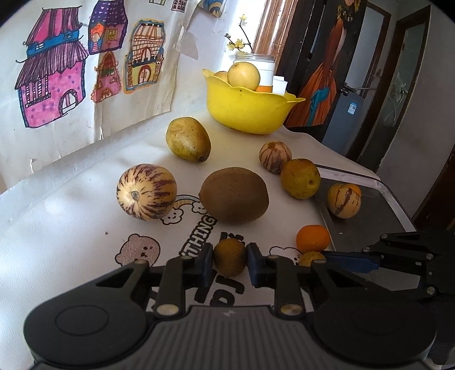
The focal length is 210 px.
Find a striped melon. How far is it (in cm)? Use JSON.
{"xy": [146, 192], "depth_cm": 15.3}
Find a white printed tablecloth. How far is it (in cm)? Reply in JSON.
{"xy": [71, 213], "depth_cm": 15.5}
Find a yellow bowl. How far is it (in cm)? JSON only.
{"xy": [244, 111], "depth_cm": 35.1}
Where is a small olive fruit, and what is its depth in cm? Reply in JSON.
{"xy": [229, 256], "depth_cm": 13.9}
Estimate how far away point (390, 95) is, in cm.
153.8
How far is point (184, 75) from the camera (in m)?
0.342
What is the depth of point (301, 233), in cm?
19.1
